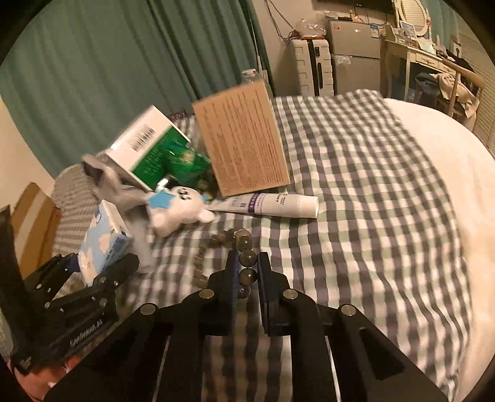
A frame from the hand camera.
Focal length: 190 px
Suppose the photo fades out column by column, beginning on the right. Is the blue tissue pack gone before the middle of the picture?
no

Suppose the white tube is moved to where the blue tissue pack now sits. Which way does it go in the image, right or left?
left

From the camera's view, the plush toy is on which side of the white tube: right or left?
left

